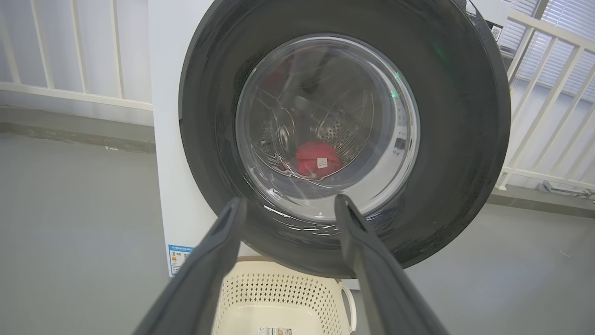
How far does the camera sit from the cream basket at [274, 297]?
about 54.4 cm

How far away does the point at [125, 237] sit from the point where this was shot?
about 63.8 cm

Compared with the point at [446, 217], is the point at [333, 170] closer to the camera?
nope

Tell me how far into the scene the point at [231, 133] sits, measured from the camera.
about 39.3 cm

How far does the point at [343, 157] lie from the point of view of this shot?
about 50.6 cm

Check: the point at [132, 66] nearer than 200 cm to camera?
yep

distance from camera to the point at [472, 240]?
about 95.3 cm

